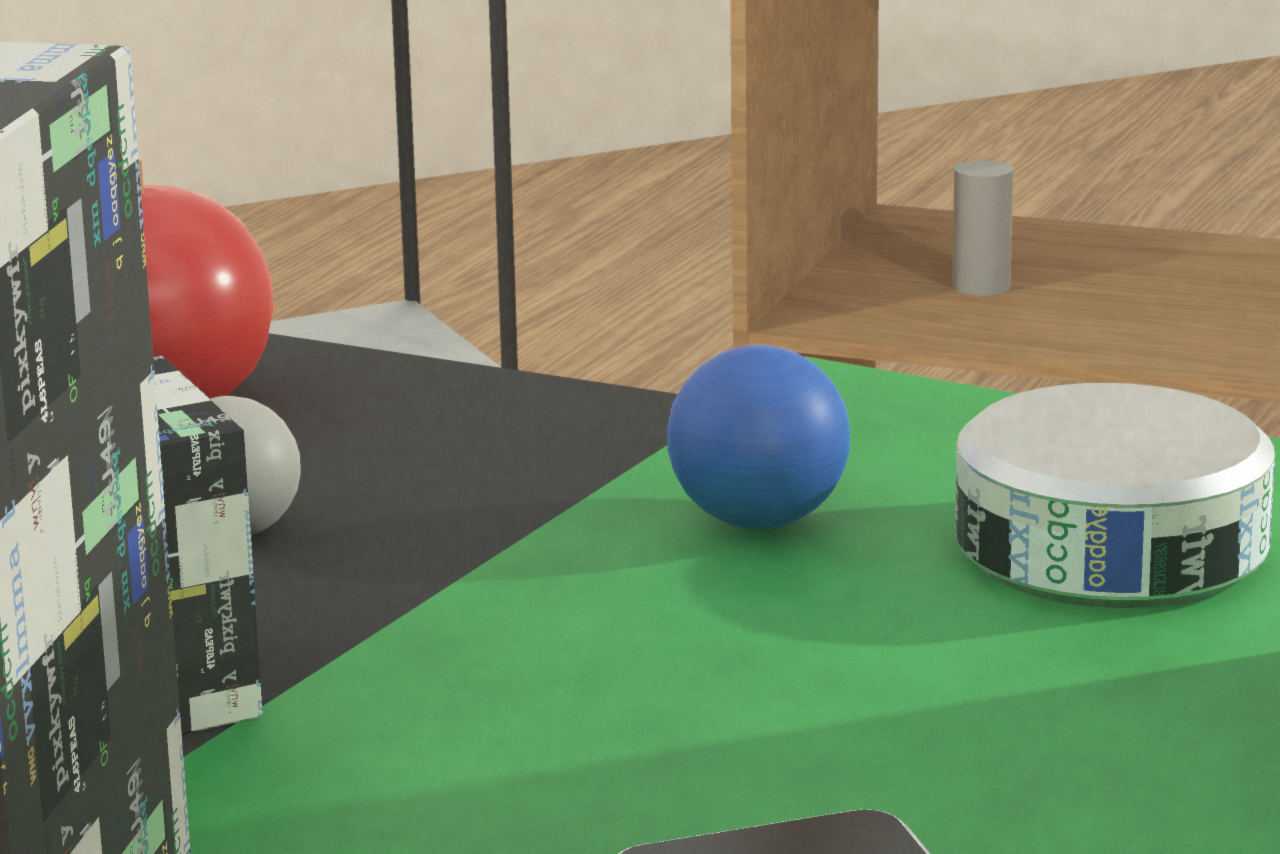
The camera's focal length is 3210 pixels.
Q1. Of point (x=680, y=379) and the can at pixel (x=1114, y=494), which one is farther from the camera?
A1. point (x=680, y=379)

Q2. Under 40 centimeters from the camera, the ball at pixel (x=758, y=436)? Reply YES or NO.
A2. NO

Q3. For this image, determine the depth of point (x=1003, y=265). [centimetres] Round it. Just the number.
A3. 203

